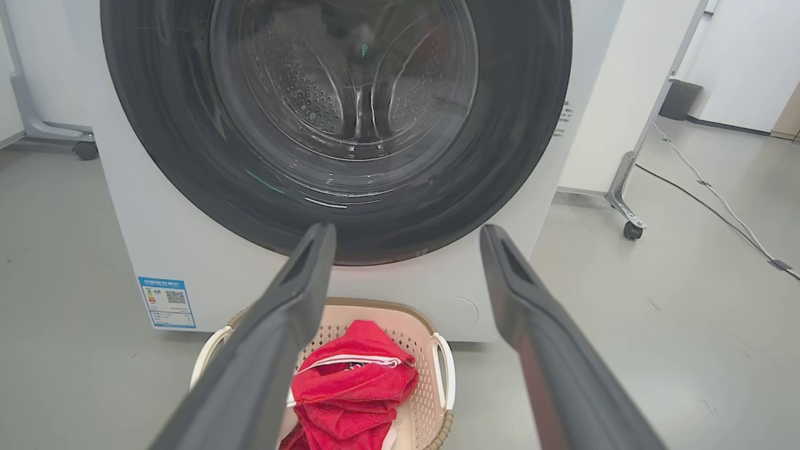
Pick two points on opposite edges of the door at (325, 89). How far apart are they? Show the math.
Physical size ≈ 47.2 cm
Endpoints: (116, 89), (566, 89)
Size in pixels = 566 − 116 = 450 px
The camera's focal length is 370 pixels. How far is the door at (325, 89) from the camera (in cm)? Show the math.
Distance = focal length × physical size / size in pixels = 370 × 47.2 / 450 = 38.8 cm
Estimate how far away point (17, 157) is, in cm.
82.9
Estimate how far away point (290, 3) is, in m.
0.403
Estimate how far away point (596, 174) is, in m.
1.158
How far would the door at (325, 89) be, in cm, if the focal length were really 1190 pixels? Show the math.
Distance = focal length × physical size / size in pixels = 1190 × 47.2 / 450 = 124.8 cm
